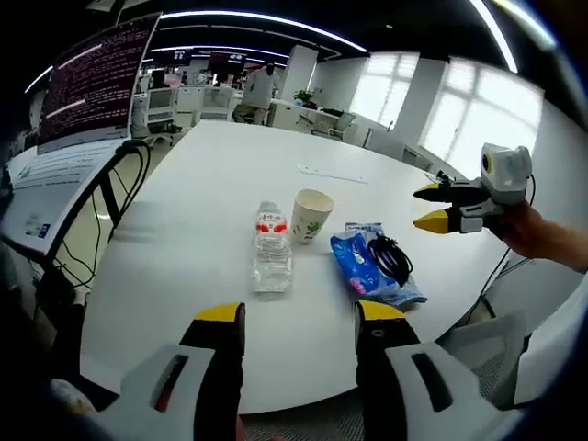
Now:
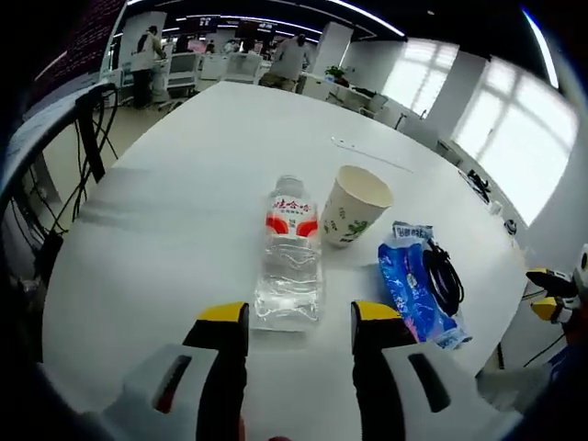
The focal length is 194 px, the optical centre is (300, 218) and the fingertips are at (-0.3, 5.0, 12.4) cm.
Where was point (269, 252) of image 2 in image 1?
[258, 246]
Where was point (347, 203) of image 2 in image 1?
[304, 213]
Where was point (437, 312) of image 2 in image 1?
[383, 278]
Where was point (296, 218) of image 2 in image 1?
[273, 223]
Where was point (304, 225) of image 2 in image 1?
[278, 227]
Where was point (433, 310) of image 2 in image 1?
[378, 277]
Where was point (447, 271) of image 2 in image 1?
[395, 252]
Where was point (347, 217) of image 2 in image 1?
[305, 221]
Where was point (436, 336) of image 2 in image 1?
[382, 292]
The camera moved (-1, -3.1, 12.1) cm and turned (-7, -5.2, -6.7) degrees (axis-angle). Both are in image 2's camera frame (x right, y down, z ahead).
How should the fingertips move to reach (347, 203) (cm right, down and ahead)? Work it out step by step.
In image 1: (304, 213)
Lens distortion: too large to triangulate
Estimated depth ≈ 18.2 cm
Right of the camera ≈ 4.6 cm
Down from the camera ≈ -1.5 cm
From the fingertips = (right, down, depth) − fingertips = (4.6, -1.5, 18.2) − (-0.3, 5.0, 12.4) = (4.9, -6.5, 5.8) cm
Is that point where the fingertips would close? no
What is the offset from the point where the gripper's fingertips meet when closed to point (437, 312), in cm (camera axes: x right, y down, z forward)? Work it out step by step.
In image 1: (383, 278)
Lens distortion: too large to triangulate
Estimated depth ≈ 16.3 cm
Right of the camera ≈ 16.0 cm
Down from the camera ≈ 10.9 cm
From the fingertips = (right, down, depth) − fingertips = (16.0, 10.9, 16.3) − (-0.3, 5.0, 12.4) = (16.3, 5.9, 3.9) cm
Is that point where the fingertips would close? no
